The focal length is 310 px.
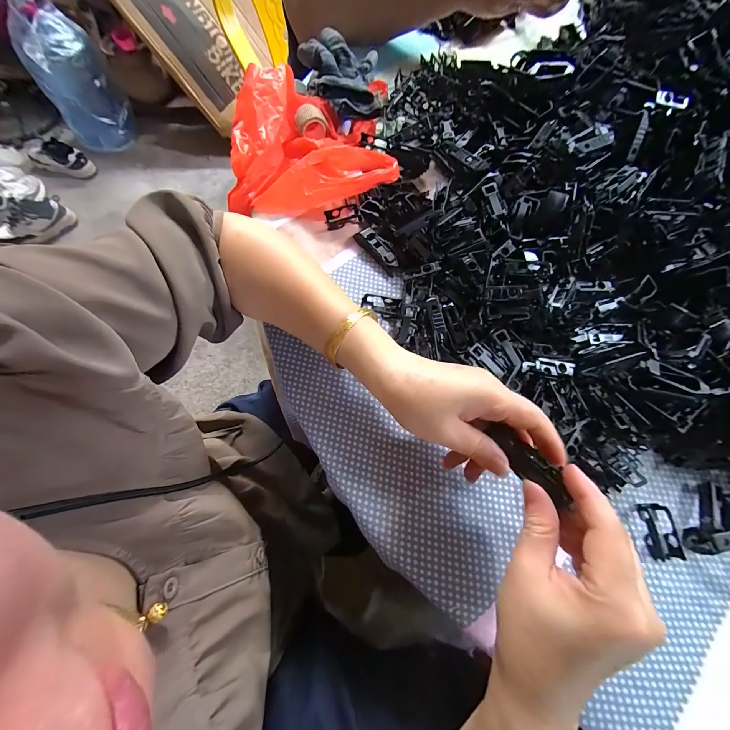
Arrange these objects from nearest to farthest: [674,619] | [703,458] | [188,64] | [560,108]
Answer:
[674,619], [703,458], [560,108], [188,64]

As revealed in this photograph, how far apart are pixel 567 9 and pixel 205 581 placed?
39.36 inches

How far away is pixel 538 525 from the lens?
0.610 ft

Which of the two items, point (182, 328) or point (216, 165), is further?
point (216, 165)

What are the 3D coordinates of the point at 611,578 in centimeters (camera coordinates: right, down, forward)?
(12.0, 10.4, 15.0)

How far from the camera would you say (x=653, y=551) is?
0.790ft

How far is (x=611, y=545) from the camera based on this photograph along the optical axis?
158mm

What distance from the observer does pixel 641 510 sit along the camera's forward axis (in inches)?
9.89

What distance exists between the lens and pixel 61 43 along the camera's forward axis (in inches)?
51.12

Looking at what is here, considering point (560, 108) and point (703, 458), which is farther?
point (560, 108)

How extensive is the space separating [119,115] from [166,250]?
6.659 feet

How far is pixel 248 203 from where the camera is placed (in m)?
0.353

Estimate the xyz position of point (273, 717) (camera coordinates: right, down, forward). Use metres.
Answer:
(-0.093, 0.358, 0.313)

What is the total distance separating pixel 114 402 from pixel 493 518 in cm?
27.7

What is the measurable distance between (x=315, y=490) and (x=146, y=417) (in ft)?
1.105

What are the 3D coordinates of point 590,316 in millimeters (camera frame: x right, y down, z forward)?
(213, -46, 290)

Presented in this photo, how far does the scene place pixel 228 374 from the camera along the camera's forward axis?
3.662ft

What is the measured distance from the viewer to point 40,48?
125.8 cm

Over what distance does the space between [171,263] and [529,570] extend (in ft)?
1.016

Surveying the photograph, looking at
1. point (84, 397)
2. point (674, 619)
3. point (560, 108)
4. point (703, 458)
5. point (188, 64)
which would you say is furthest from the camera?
point (188, 64)

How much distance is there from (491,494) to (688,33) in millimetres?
527

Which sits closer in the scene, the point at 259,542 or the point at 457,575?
the point at 457,575

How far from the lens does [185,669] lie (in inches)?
7.85
